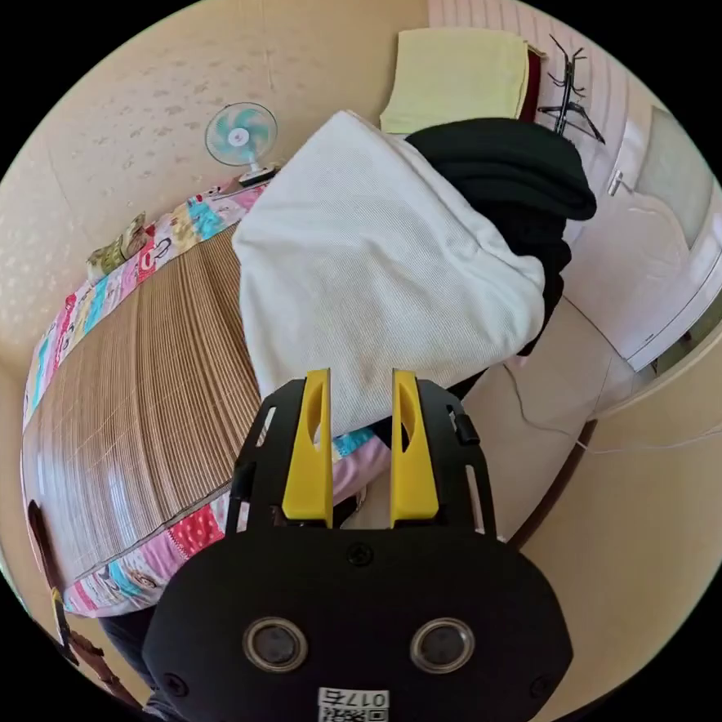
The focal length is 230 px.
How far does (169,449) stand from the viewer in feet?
1.41

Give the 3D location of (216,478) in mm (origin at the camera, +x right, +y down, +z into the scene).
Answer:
(-323, 255, 405)

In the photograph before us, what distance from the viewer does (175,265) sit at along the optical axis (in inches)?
31.47

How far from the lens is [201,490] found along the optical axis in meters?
0.39

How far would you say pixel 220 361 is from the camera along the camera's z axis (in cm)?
55.3

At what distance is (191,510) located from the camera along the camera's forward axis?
1.183ft

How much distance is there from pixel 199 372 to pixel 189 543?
44.2 centimetres

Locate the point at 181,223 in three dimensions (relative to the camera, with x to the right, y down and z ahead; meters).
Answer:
(-1.121, -0.897, 1.030)

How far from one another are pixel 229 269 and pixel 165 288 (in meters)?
0.33

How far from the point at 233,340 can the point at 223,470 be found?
1.135 ft

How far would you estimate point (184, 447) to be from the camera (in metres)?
0.44

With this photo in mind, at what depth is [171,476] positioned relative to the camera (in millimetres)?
396

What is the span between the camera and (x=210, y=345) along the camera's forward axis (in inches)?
22.81

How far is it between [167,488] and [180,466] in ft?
0.25

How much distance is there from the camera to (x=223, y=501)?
376 mm

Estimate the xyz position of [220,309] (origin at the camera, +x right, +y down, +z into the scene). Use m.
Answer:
(-0.451, -0.171, 0.645)
